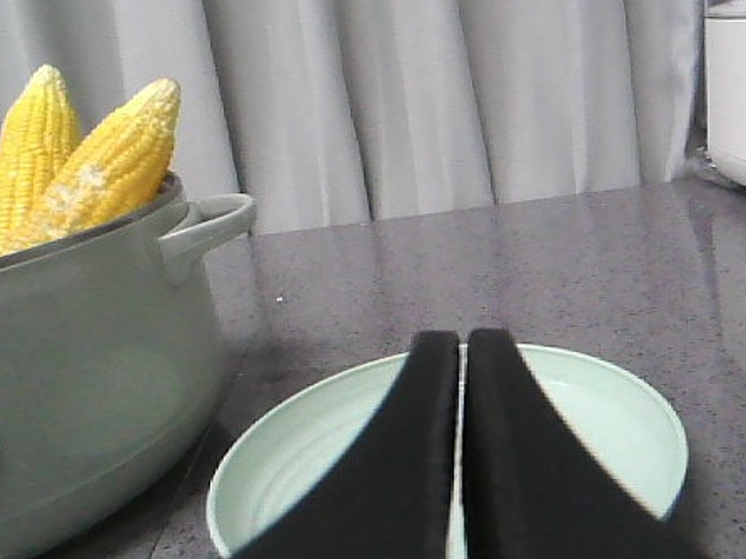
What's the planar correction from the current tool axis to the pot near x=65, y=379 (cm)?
To line the gripper up with the pot near x=65, y=379 in its own frame, it should move 15.4 centimetres left and 11.8 centimetres down.
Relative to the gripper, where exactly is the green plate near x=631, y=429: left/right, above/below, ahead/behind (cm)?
It needs 7.9 centimetres right, 15.6 centimetres down and 19.9 centimetres forward.
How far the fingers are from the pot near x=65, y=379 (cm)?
Distance is 26.8 centimetres.
